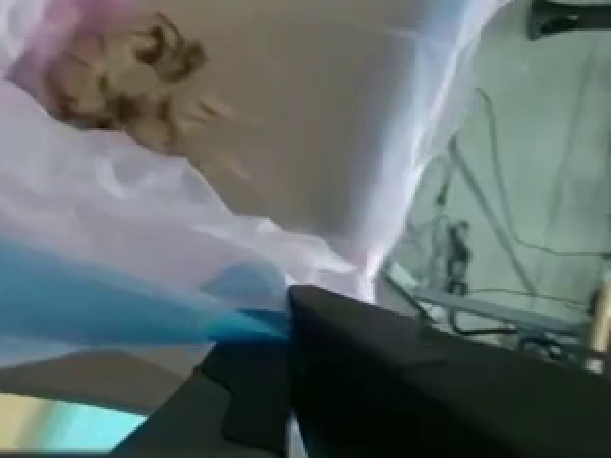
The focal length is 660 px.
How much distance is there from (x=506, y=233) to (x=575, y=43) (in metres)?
1.540

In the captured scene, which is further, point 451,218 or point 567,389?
point 451,218

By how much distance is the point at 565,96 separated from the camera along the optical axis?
4.645 m

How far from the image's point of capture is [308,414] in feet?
0.285

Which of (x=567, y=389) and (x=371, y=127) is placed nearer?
(x=567, y=389)

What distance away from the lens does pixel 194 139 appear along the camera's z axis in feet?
0.764

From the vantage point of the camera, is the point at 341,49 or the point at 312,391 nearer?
the point at 312,391

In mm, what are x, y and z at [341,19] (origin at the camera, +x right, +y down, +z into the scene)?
(12, -76, 238)

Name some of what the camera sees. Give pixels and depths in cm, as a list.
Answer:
- brown wad (129,70): 23.0 cm

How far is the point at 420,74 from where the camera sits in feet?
0.766

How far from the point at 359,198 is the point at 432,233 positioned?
9.734 ft

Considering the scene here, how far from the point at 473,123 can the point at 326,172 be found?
3314 mm

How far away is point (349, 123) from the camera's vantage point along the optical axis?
0.760ft

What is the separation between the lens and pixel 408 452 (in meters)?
0.060

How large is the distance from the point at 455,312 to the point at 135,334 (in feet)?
10.308

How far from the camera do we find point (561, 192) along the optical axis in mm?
4819

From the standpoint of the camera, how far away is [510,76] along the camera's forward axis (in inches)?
148.36

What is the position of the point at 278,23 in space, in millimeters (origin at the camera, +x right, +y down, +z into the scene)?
(-11, -75, 239)
